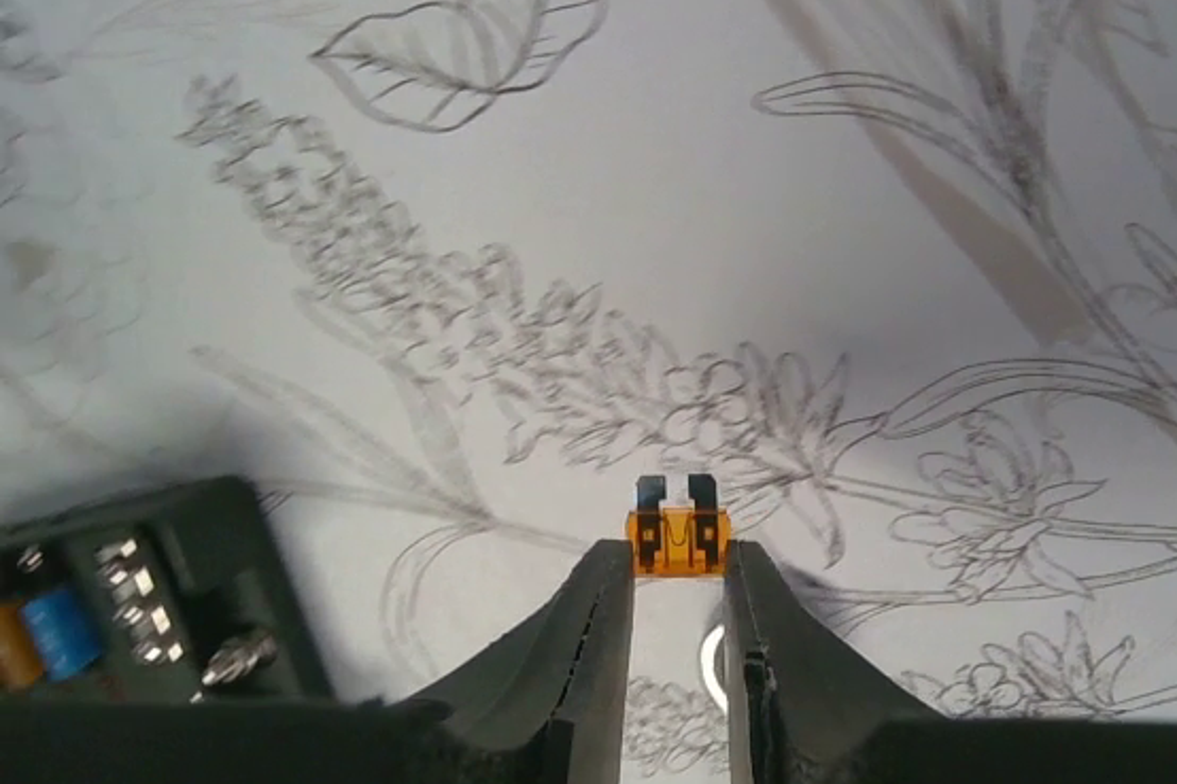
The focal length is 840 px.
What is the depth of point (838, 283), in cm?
18.3
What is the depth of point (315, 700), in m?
0.22
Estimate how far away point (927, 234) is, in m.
0.18
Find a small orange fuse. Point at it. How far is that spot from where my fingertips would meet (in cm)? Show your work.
Where the fingertips would meet: at (654, 560), depth ≈ 14.9 cm
Small orange fuse: at (676, 540), depth ≈ 14.6 cm
Ahead = object depth - fingertip depth = 14.6 - 14.9 = -0.3 cm
Right of the fingertips ≈ 0.4 cm
Down from the fingertips ≈ -0.4 cm
Straight-line distance = √(ahead² + right² + down²) = √((-0.3)² + 0.4² + (-0.4)²) = 0.6 cm
